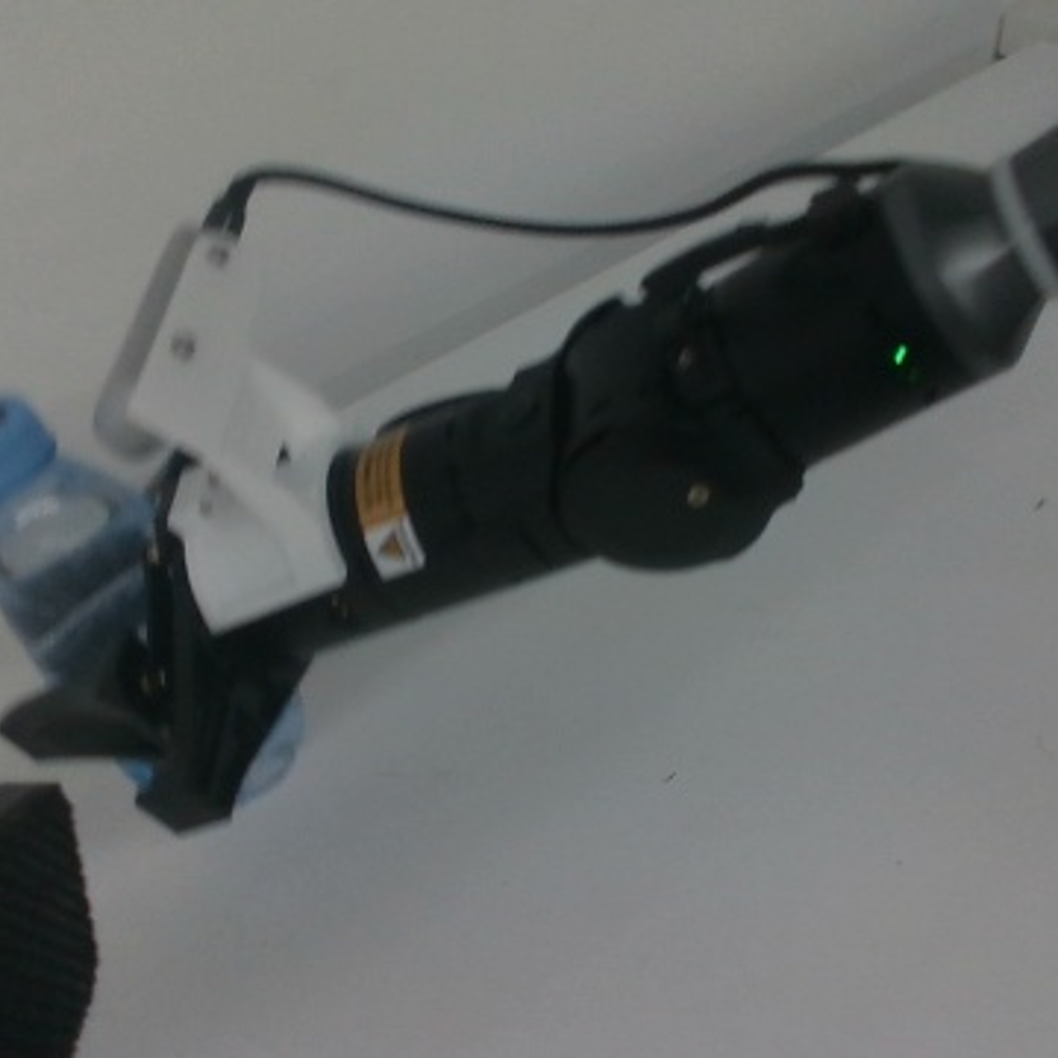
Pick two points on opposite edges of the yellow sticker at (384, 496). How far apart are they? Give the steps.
Physical size ≈ 4.1 cm
Edges: (376, 439), (396, 578)
Size in pixels = √((396 − 376)² + (578 − 439)²) = 140 px
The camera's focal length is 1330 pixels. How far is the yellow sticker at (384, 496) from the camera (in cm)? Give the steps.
Distance from the camera = focal length × physical size ÷ size in pixels = 1330 × 4.1 ÷ 140 = 38.9 cm
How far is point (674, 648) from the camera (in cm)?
55.7
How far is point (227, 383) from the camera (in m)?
0.379
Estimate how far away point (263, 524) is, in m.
0.387
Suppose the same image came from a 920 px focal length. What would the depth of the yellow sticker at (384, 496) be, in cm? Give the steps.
Distance from the camera = focal length × physical size ÷ size in pixels = 920 × 4.1 ÷ 140 = 26.9 cm
